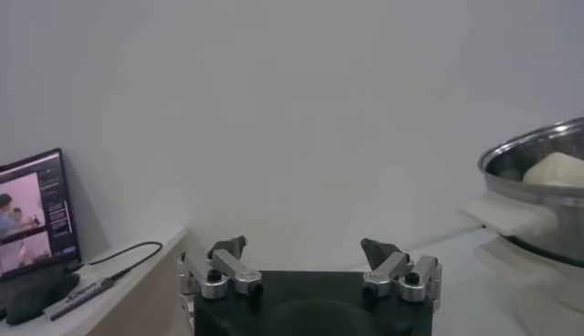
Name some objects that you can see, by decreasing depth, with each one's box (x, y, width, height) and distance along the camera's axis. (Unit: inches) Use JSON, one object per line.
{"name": "laptop", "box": [0, 149, 81, 168], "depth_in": 25.1}
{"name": "black computer mouse", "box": [6, 274, 73, 51], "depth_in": 16.4}
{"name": "silver metal pot", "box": [478, 118, 106, 148], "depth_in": 16.3}

